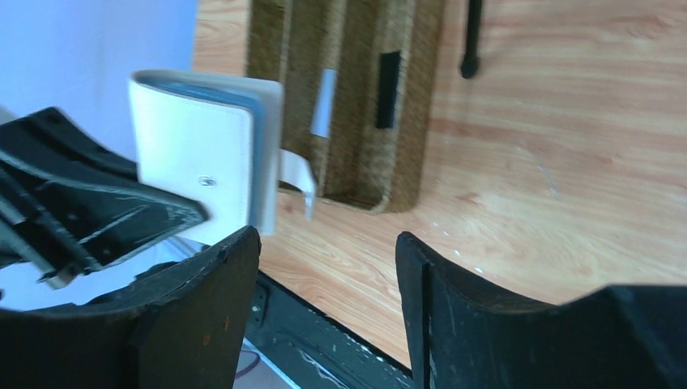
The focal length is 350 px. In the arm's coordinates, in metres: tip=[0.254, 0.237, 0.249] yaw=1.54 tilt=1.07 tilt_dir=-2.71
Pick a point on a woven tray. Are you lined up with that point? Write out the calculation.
Woven tray: pixel (311, 36)
Where the gripper would land if lowered vertically: (493, 215)
Gap right in the picture ≈ -0.207 m
Gap up in the picture ≈ 0.226 m
Picture right, in the arm's axes = (cos(yaw), sin(yaw)) = (cos(1.54), sin(1.54)) = (0.031, 1.000)
Picture up, in the arm's axes = (-sin(yaw), cos(yaw)) = (-1.000, 0.031)
Move = gap right × picture right + gap up × picture up = -0.207 × (0.031, 1.000) + 0.226 × (-1.000, 0.031) = (-0.232, -0.200) m
New position = tip + move = (0.254, 0.237) + (-0.232, -0.200) = (0.022, 0.037) m
Length of the move = √((-0.232)² + (-0.200)²) = 0.306 m
Lined up (within 0.02 m)? 0.306 ≥ 0.02, so no
